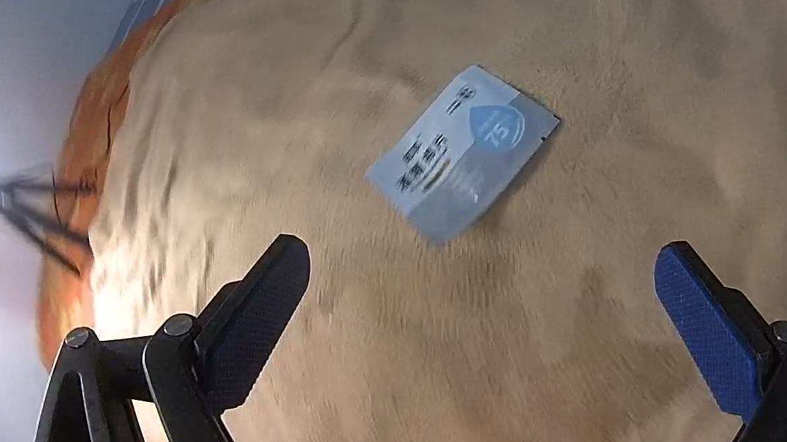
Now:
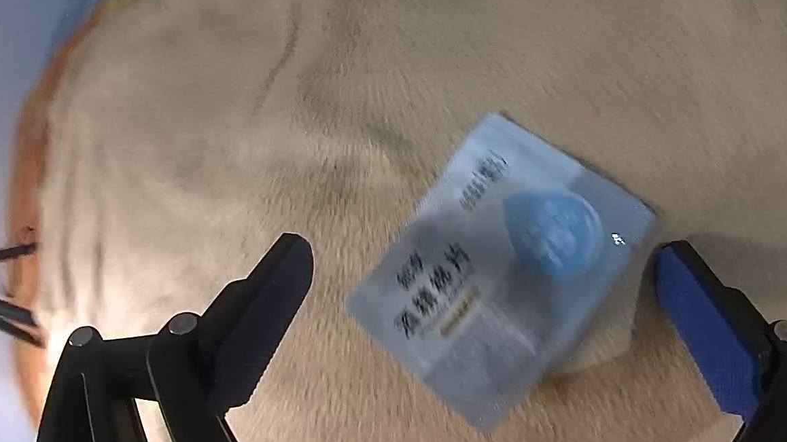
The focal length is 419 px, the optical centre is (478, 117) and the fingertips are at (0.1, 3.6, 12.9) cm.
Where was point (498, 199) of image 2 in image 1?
[467, 109]
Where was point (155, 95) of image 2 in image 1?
[240, 59]
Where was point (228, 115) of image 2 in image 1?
[303, 68]
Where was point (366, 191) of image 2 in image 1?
[393, 107]
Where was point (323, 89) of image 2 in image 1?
[373, 51]
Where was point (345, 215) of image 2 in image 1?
[378, 121]
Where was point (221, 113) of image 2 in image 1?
[297, 67]
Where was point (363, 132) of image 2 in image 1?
[396, 76]
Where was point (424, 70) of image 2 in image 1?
[438, 42]
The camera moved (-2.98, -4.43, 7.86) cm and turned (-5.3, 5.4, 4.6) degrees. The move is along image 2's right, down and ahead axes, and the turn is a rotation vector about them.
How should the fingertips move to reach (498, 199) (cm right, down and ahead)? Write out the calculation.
Match in image 1: (467, 109)
Lens distortion: small
Corrected for the turn = (467, 109) rotated by (5.3, -5.4, -4.6) degrees = (425, 72)
Disparity in y = 72 - 199 = -127 px
Pixels from centre = 72 - 117 = -45 px
Depth = (focal length · move down - pixels from centre · move ahead) / disparity = (419 · (-4.43) - (-45) · 7.86) / (-127) = (-1856.17 - (-353.7)) / (-127) = -1502.47 / (-127) = 11.8 cm
Right of the camera = (x - centre x) · depth / focal length = (498 - 478) · 11.8 / 419 = 0.6 cm
Down from the camera = (y - centre y) · depth / focal length = (199 - 117) · 11.8 / 419 = 2.3 cm
From the fingertips = (right, down, depth) - fingertips = (0.6, 2.3, 11.8) - (0.1, 3.6, 12.9) = (0.5, -1.3, -1.1) cm
Between the fingers? maybe
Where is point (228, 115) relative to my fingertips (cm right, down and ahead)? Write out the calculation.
Match in image 1: (303, 68)
Lens distortion: significant, but it mostly cancels in the depth
Corrected for the turn = (303, 68) rotated by (5.3, -5.4, -4.6) degrees = (246, 42)
Disparity in y = 42 - 115 = -73 px
Pixels from centre = 42 - 117 = -75 px
Depth = (focal length · move down - pixels from centre · move ahead) / disparity = (419 · (-4.43) - (-75) · 7.86) / (-73) = (-1856.17 - (-589.5)) / (-73) = -1266.67 / (-73) = 17.4 cm
Right of the camera ≈ -11.9 cm
Down from the camera ≈ -0.1 cm
From the fingertips = (right, down, depth) - fingertips = (-11.9, -0.1, 17.4) - (0.1, 3.6, 12.9) = (-12.0, -3.7, 4.5) cm
Between the fingers? no
